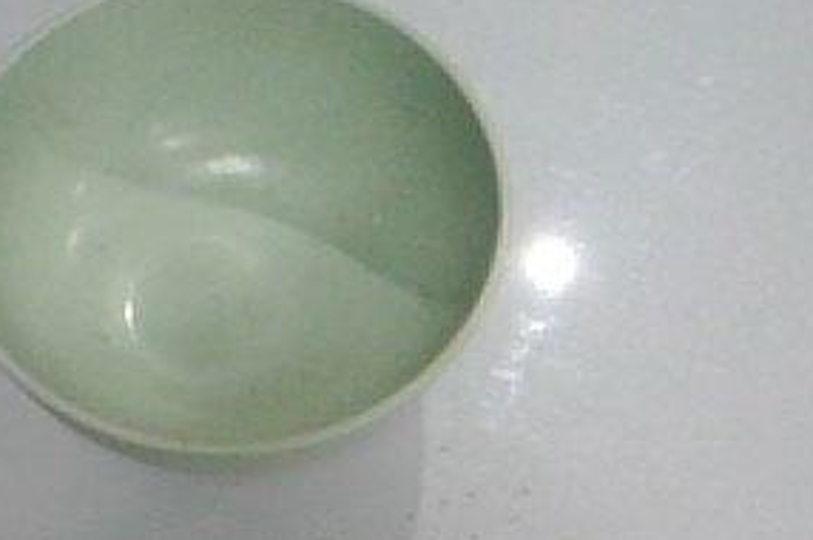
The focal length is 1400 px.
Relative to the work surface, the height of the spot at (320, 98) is 1.5 inches.
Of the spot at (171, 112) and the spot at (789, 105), the spot at (789, 105) is lower.
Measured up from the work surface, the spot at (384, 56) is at 2.3 inches.
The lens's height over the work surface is 13.2 inches.
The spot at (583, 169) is 0.0 inches above the work surface.
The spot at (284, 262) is 0.6 inches above the work surface.
